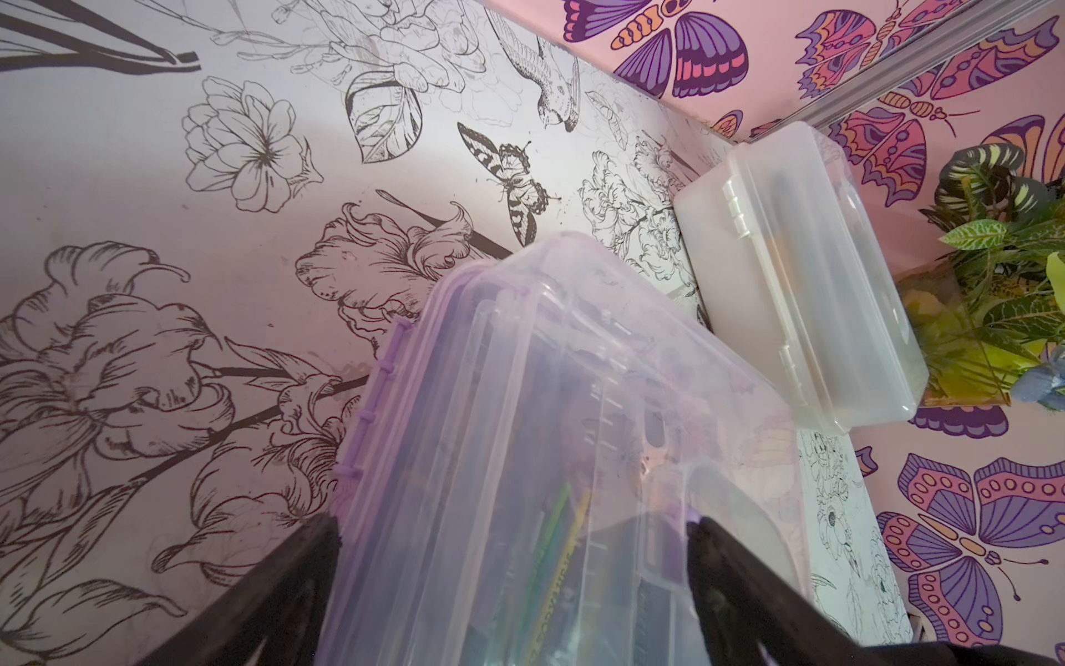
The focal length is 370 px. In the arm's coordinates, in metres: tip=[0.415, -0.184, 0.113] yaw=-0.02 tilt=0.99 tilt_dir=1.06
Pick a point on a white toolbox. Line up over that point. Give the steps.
White toolbox: at (807, 277)
Where the gripper would land: (385, 509)
Gap right in the picture ~ 0.323 m
Gap up in the picture ~ 0.168 m
Picture right, in the arm's axes = (cos(yaw), sin(yaw)) = (cos(-0.02), sin(-0.02)) = (1.000, -0.020)
Picture up, in the arm's axes = (-sin(yaw), cos(yaw)) = (0.020, 1.000)
Move = gap right * picture right + gap up * picture up = 0.323 * (1.000, -0.020) + 0.168 * (0.020, 1.000) = (0.326, 0.162) m
Goal = tip + move = (0.415, -0.184) + (0.326, 0.162) = (0.741, -0.022) m
Length of the move = sqrt(0.326**2 + 0.162**2) = 0.364 m
Lined up before moving (within 0.02 m)? 0.364 >= 0.02, so no
